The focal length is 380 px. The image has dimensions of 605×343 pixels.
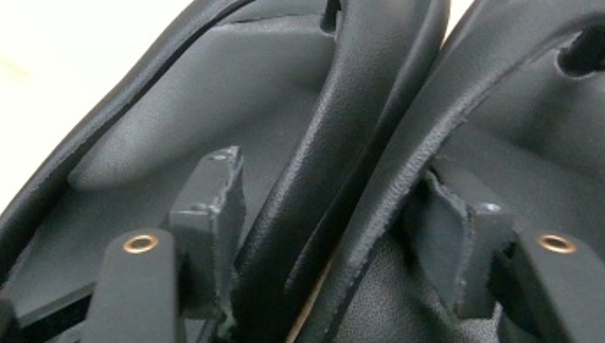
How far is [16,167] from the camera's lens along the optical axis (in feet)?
0.587

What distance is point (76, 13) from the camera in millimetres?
223

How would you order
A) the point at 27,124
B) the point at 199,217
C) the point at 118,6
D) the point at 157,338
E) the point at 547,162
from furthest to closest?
the point at 118,6, the point at 27,124, the point at 547,162, the point at 199,217, the point at 157,338

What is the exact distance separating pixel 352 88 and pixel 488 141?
0.248ft

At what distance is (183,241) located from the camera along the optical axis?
0.073m

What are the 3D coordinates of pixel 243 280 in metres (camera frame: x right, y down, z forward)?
(-0.013, 0.024, 0.085)

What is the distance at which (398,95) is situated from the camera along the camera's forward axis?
0.338ft

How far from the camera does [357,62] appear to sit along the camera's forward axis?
0.096 m

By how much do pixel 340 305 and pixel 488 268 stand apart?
0.101ft

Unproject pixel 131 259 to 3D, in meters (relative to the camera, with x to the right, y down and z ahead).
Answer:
(-0.029, 0.015, 0.065)

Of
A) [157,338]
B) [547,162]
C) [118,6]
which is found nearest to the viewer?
[157,338]

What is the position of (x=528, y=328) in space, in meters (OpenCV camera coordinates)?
(0.038, 0.026, 0.066)

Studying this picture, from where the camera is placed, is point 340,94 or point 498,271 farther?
point 340,94

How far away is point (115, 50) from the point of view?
202mm

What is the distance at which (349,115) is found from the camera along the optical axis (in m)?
0.094

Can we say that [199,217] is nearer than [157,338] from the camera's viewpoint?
No

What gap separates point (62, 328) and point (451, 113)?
86mm

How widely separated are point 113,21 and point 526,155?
0.218 metres

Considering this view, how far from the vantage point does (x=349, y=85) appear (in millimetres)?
95

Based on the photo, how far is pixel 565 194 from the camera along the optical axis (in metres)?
0.126

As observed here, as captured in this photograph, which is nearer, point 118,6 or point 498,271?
point 498,271

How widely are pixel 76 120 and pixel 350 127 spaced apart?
0.505ft
